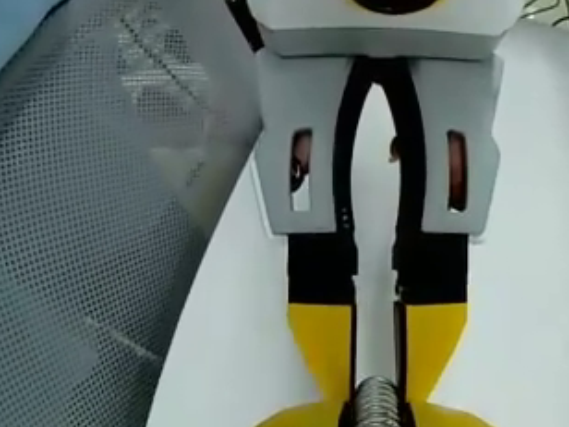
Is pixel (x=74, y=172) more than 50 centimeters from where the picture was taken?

no

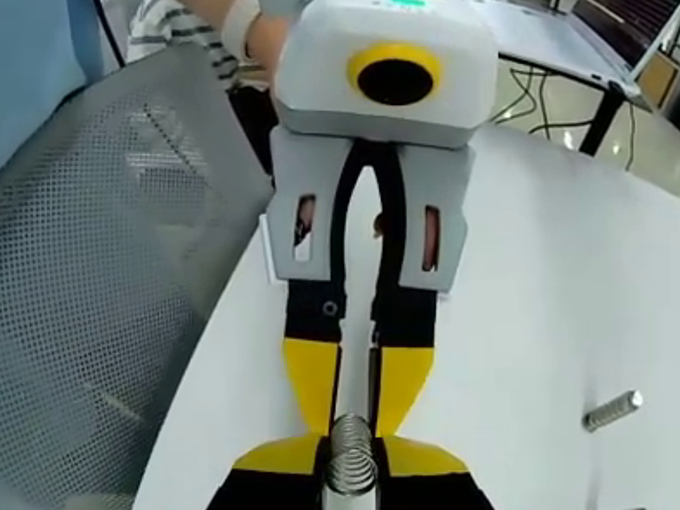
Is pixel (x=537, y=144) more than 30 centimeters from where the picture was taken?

yes

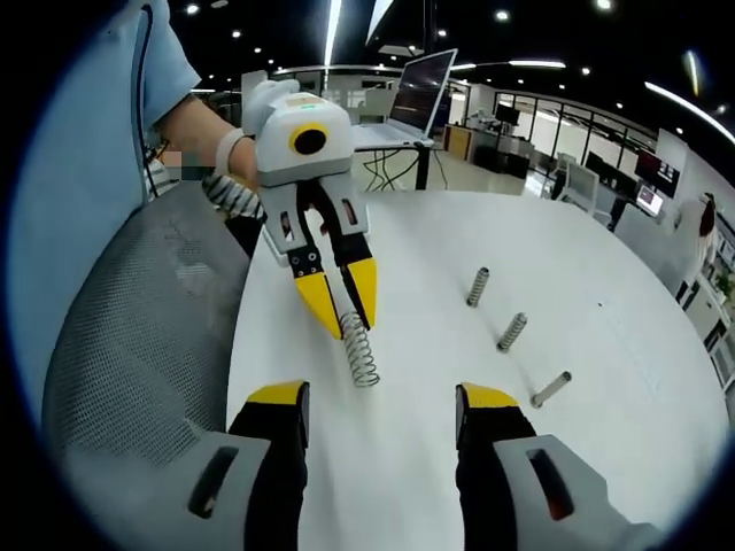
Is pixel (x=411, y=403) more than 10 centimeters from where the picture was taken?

yes

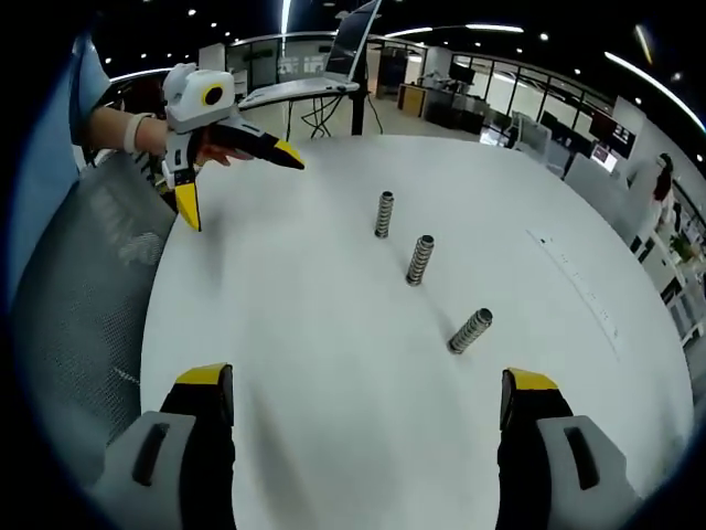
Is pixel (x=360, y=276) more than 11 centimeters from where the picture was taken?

yes

